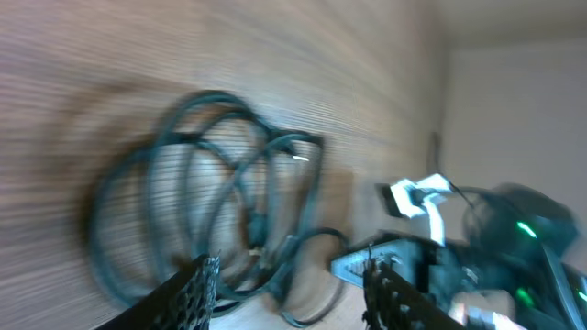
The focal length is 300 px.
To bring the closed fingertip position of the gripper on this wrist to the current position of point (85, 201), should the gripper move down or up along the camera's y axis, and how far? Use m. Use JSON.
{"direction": "up", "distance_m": 0.020}

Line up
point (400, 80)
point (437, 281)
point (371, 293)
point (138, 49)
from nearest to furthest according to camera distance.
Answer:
point (371, 293) → point (138, 49) → point (437, 281) → point (400, 80)

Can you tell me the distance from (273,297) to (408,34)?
1.459 ft

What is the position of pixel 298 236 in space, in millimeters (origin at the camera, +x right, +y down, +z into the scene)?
(4, 60, 255)

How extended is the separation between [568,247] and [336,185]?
8.60 inches

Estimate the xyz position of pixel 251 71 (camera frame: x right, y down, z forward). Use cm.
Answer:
(-2.7, -6.0, 18.8)

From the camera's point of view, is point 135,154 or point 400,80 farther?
point 400,80

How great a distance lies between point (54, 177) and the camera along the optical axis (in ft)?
0.354

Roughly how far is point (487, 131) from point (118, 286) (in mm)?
1015

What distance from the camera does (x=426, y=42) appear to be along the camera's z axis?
23.13 inches

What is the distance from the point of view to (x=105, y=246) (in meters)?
0.125

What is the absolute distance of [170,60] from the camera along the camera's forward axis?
5.57 inches

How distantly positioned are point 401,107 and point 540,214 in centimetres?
25.5

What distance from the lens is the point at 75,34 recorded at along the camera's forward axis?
109 mm

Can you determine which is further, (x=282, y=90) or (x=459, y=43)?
(x=459, y=43)

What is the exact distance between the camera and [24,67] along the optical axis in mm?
98

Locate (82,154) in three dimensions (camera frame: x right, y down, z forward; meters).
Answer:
(-0.083, -0.004, 0.115)

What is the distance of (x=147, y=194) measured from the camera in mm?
139

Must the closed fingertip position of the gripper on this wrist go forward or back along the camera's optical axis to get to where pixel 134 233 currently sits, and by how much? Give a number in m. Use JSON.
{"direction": "forward", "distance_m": 0.040}

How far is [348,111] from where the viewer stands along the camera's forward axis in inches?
12.37

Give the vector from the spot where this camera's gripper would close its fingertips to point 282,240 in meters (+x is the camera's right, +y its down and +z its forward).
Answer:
(-0.009, 0.025, 0.139)

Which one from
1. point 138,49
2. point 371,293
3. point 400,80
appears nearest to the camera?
point 371,293

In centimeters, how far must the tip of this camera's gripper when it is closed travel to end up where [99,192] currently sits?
8.6

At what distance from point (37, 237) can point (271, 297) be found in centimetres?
16.4

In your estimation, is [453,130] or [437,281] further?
[453,130]

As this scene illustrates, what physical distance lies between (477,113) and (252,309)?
3.092 feet

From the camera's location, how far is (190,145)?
156 millimetres
